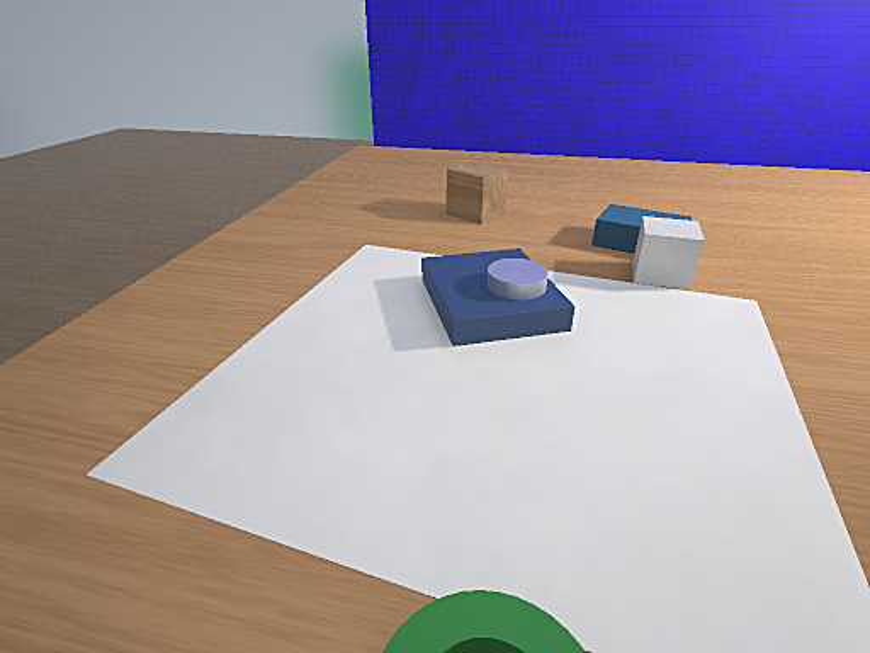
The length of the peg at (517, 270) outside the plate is 10 mm.
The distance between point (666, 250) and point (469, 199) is 173 mm.
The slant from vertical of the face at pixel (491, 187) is 0 deg.
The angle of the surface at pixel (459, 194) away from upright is 0 deg.
